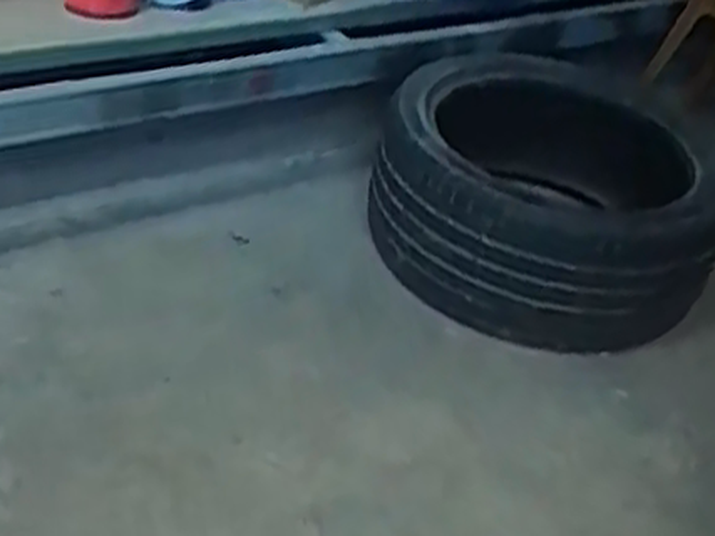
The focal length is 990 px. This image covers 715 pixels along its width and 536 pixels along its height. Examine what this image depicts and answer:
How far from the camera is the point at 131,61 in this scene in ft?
5.295

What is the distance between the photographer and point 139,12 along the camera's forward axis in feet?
5.736

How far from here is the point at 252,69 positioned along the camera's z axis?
65.47 inches

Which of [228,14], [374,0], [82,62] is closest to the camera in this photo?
[82,62]

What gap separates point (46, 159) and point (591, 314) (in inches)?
37.73

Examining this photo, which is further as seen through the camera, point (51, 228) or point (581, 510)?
point (51, 228)

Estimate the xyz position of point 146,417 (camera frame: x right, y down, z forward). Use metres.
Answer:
(-0.288, 0.205, 1.337)

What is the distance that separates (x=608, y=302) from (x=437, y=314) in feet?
0.907

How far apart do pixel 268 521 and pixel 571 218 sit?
2.333ft

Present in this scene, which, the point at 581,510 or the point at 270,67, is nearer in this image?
the point at 581,510

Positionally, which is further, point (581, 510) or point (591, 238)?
point (591, 238)

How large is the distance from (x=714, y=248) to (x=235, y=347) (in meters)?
0.829

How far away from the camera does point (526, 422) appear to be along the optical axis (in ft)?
5.854

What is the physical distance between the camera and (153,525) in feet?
4.035

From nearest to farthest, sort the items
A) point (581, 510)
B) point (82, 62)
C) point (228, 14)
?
point (581, 510), point (82, 62), point (228, 14)

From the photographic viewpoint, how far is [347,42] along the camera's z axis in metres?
1.886

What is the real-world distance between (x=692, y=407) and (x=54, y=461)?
93.6 centimetres

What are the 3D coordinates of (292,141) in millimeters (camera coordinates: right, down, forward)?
(-129, -249, 1943)

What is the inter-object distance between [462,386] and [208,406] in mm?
555

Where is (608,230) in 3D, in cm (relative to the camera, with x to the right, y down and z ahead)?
(40.9, -6.1, 163.4)

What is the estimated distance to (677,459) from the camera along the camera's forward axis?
1430 mm

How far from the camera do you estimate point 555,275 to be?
63.82 inches

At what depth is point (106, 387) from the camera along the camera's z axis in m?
1.422
